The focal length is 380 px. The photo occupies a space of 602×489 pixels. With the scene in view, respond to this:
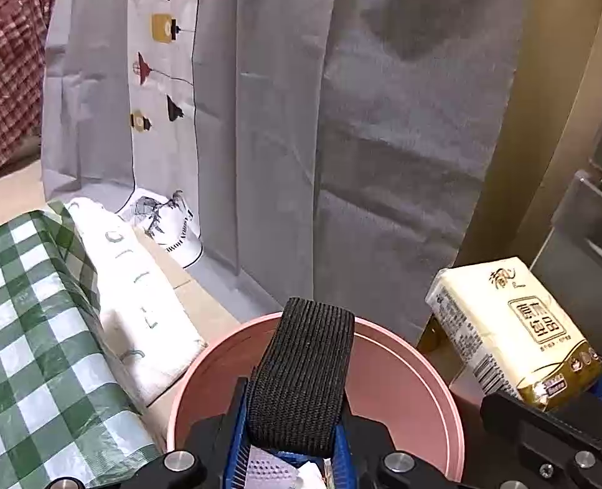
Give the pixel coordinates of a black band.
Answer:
[304, 380]

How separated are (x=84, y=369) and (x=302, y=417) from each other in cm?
23.3

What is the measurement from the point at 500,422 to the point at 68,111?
3.700ft

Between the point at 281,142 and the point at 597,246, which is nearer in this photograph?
the point at 597,246

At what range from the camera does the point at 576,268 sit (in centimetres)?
19.2

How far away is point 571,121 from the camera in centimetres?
65.1

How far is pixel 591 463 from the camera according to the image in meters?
0.070

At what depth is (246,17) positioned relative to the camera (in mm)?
430

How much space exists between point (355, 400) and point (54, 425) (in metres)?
0.321

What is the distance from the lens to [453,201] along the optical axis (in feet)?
1.056

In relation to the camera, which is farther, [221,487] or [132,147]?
[132,147]

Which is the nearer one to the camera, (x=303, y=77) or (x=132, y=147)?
(x=303, y=77)

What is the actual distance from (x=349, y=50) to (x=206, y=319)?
0.539 metres

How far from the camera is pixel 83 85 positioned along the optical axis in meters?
0.830

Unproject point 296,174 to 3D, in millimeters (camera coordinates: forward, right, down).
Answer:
(465, -5, -86)

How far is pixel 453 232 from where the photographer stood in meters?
0.334

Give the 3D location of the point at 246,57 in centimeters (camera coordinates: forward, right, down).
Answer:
(46.4, -6.9, -25.0)

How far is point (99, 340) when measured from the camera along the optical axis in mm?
289
